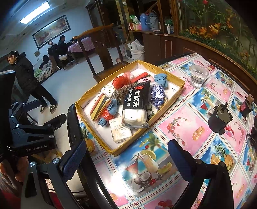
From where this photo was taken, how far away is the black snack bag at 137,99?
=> ~22.2 cm
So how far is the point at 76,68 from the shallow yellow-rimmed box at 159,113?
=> ~333.5 cm
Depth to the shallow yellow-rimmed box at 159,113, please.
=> ~24.6 cm
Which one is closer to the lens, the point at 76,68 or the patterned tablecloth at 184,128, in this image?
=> the patterned tablecloth at 184,128
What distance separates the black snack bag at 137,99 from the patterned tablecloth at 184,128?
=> ~15.4 cm
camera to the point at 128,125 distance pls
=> ~22.7 cm
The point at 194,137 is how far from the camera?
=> ~21.4 cm
